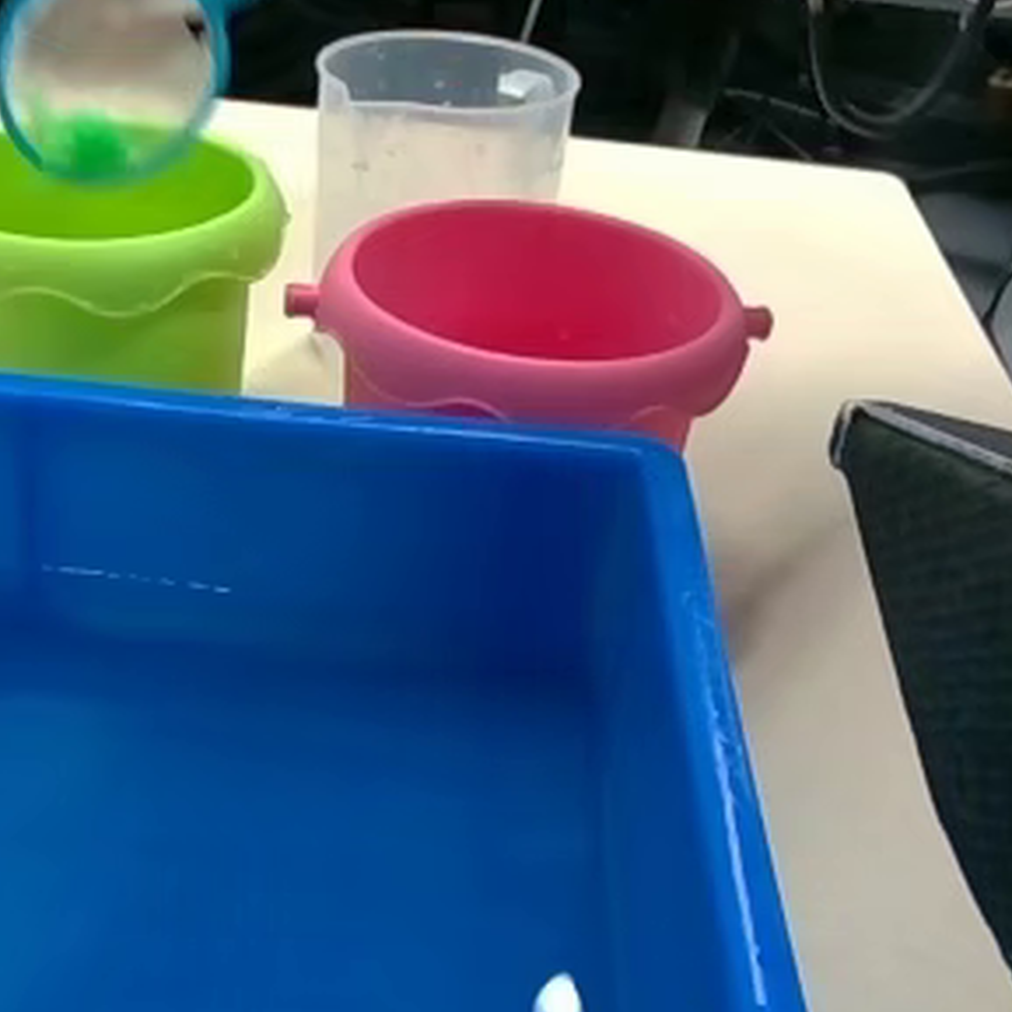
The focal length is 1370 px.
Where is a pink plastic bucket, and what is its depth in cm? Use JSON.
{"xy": [484, 306], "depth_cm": 43.7}
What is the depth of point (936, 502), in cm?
9.0
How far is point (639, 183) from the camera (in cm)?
73.0
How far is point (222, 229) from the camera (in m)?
0.395
